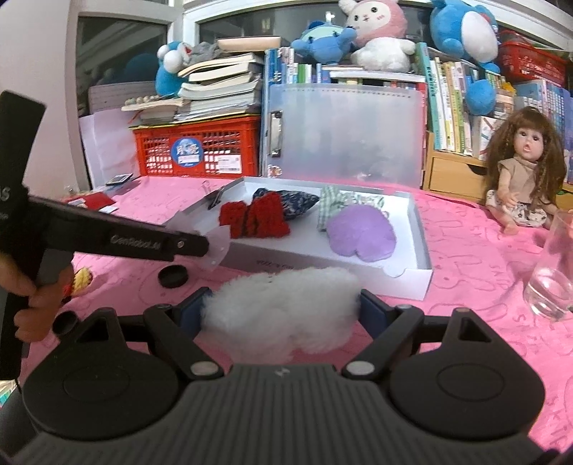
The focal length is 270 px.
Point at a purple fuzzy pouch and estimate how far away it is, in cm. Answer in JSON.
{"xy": [361, 230], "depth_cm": 28.5}
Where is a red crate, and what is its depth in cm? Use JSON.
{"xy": [221, 147], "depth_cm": 59.3}
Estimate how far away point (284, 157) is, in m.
0.547
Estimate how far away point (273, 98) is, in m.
0.519
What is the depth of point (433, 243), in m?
0.321
